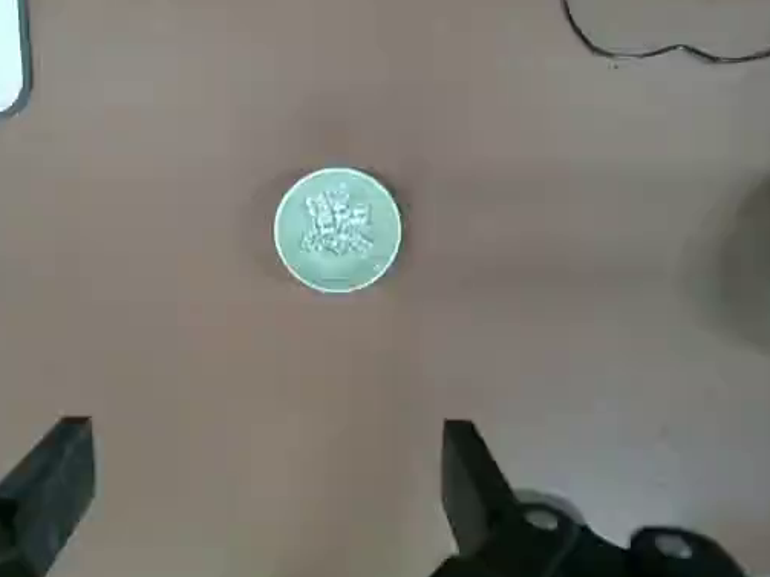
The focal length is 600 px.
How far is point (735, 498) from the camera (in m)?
0.646
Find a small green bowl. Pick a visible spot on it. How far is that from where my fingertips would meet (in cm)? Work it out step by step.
Where the fingertips would meet: at (271, 429), depth ≈ 15.6 cm
Small green bowl: at (337, 231), depth ≈ 59.4 cm
Forward = object depth − fingertip depth = 59.4 − 15.6 = 43.8 cm
Right of the fingertips ≈ 4.3 cm
Down from the fingertips ≈ -5.5 cm
Distance = √(forward² + right² + down²) = √(43.8² + 4.3² + (-5.5)²) = 44.4 cm
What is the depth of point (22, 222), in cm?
63.3
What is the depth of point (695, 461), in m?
0.641
